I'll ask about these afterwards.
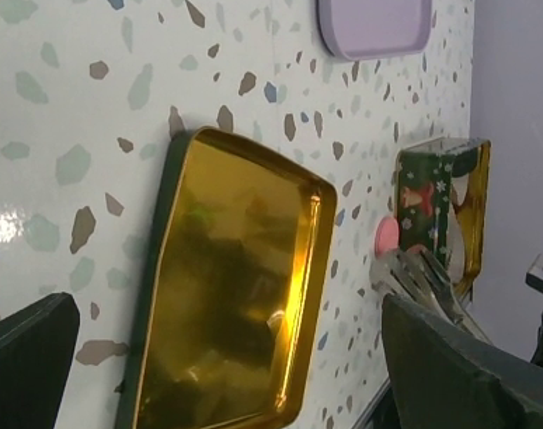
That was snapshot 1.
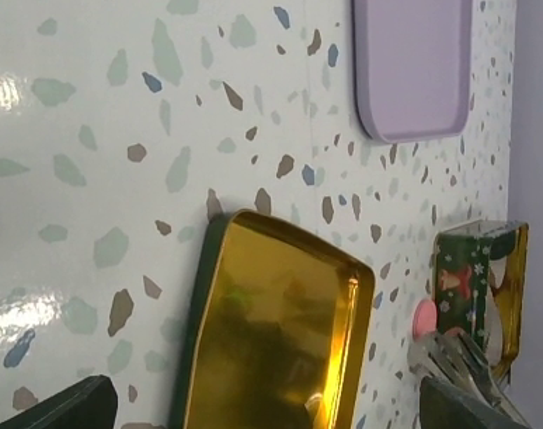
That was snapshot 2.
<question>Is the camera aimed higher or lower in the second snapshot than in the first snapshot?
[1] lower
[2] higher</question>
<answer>[2] higher</answer>
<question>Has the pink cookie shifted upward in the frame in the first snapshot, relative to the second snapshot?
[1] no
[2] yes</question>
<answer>[2] yes</answer>
